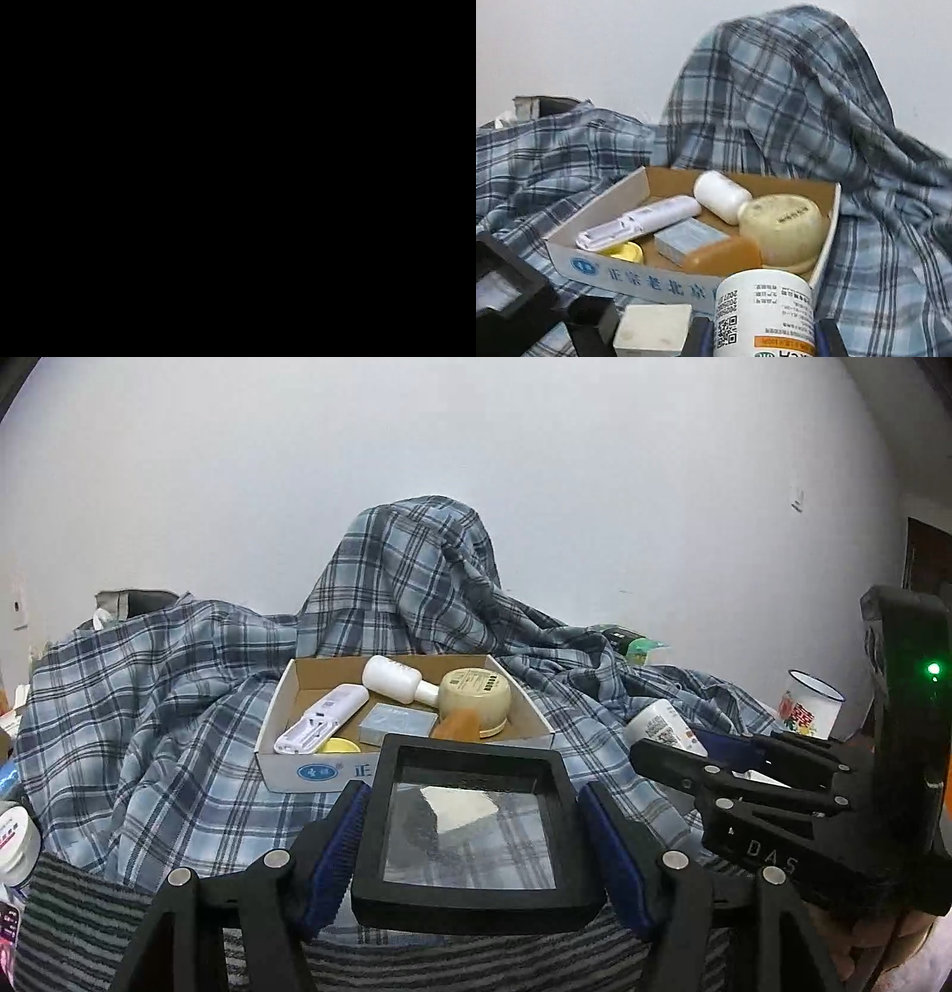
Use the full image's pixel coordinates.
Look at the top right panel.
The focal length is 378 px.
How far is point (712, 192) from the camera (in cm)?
39.3
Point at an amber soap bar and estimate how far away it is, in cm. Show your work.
Pixel: (724, 255)
Edges: (679, 268), (758, 247)
Apparent span = √((758 − 679)² + (268 − 247)²) = 82 px
Actual span ≈ 6.5 cm
Distance = focal length × actual span / apparent span = 378 × 6.5 / 82 = 30.0 cm
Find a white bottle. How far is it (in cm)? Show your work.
Pixel: (722, 196)
Edges: (710, 211), (731, 180)
Apparent span = √((731 − 710)² + (211 − 180)²) = 37 px
Actual span ≈ 3.9 cm
Distance = focal length × actual span / apparent span = 378 × 3.9 / 37 = 39.8 cm
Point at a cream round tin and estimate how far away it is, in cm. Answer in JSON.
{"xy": [783, 224], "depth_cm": 30.3}
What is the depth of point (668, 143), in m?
0.438
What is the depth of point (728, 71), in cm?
40.8
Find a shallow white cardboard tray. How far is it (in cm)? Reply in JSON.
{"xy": [638, 279], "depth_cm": 28.2}
